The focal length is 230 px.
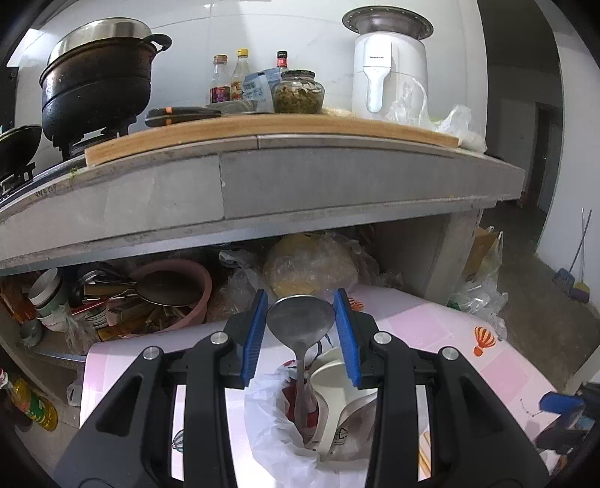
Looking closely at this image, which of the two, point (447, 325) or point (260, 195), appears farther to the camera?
point (447, 325)

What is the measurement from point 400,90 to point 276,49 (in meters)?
0.407

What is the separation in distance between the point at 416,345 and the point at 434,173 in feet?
0.903

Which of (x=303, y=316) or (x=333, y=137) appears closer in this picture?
(x=303, y=316)

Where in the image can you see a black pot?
(98, 79)

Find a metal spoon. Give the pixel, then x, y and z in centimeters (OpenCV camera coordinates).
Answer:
(300, 319), at (-0.1, 4.3, 11.8)

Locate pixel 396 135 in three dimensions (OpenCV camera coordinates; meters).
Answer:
(0.102, -0.111, 0.217)

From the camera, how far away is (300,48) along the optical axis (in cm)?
56.2

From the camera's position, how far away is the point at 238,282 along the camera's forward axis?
502 millimetres

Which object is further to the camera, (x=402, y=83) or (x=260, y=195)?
(x=402, y=83)

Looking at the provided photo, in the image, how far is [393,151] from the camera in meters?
0.208

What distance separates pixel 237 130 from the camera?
170mm

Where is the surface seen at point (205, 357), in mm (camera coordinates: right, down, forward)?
(-33, 41, 67)

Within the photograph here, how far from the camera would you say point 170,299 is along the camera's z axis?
0.427 meters

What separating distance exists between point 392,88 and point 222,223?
1.748 feet

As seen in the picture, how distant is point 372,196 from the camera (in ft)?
0.734

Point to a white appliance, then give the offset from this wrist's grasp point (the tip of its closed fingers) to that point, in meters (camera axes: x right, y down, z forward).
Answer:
[390,71], offset (0.216, -0.440, 0.290)

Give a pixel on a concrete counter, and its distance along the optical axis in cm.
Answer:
[300,180], 19.5 cm

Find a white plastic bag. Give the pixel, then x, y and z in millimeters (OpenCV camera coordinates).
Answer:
[270, 413], at (-19, 108, 111)

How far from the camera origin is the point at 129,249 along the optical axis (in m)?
0.208

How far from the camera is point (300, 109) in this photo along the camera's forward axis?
0.464 meters

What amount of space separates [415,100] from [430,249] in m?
0.299
